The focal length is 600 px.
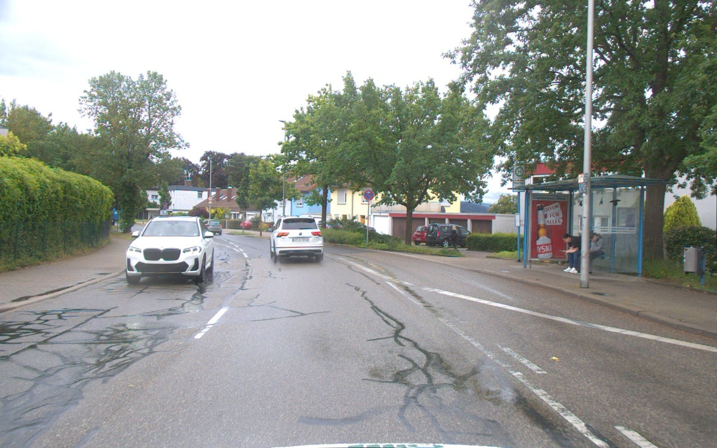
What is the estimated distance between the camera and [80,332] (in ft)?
28.6

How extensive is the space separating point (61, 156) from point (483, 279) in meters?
47.5

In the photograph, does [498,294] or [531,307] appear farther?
[498,294]

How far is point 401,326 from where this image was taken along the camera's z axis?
871 centimetres

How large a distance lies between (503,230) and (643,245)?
27289mm

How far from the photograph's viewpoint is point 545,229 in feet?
61.5

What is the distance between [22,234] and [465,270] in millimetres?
13443

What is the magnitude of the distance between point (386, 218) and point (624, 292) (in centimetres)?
4626

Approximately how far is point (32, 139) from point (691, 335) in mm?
56119

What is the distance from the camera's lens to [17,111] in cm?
5176

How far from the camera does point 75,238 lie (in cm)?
2407

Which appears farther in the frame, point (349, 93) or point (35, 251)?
point (349, 93)

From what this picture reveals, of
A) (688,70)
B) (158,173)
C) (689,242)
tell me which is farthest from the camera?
(158,173)

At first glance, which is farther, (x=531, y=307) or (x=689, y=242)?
(x=689, y=242)

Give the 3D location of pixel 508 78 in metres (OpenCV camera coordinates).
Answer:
(4.34, -4.05, 18.14)

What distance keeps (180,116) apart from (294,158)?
13.5m

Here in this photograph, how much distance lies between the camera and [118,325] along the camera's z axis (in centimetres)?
930

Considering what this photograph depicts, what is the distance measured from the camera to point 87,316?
10084mm

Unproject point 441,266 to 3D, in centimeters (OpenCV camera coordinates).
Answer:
(250, 142, 1961)

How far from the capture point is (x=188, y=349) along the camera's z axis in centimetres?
746

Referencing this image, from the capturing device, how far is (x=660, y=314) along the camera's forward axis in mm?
9253

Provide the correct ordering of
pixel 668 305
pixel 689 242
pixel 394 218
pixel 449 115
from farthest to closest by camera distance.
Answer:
pixel 394 218 → pixel 449 115 → pixel 689 242 → pixel 668 305

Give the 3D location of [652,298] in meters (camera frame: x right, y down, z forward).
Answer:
(5.26, 1.35, 11.01)
